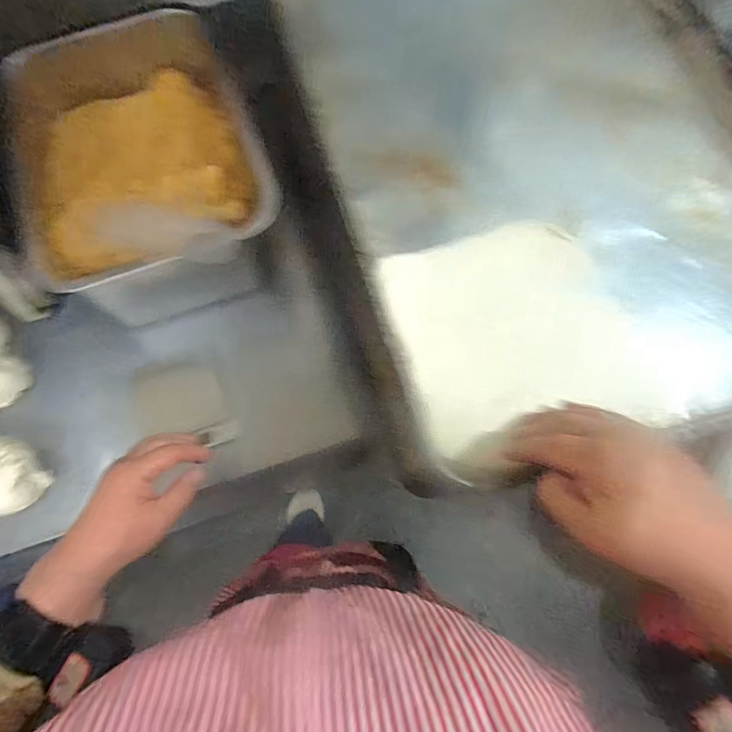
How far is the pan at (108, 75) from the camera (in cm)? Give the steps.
Edge pixels: (96, 27), (179, 317)
Actual span ~ 38.7 cm
Apparent span = sqrt((179 - 96)**2 + (317 - 27)**2) = 302 px
Focal length ~ 430 px
Depth = focal length * actual span / apparent span = 430 * 38.7 / 302 = 55.1 cm
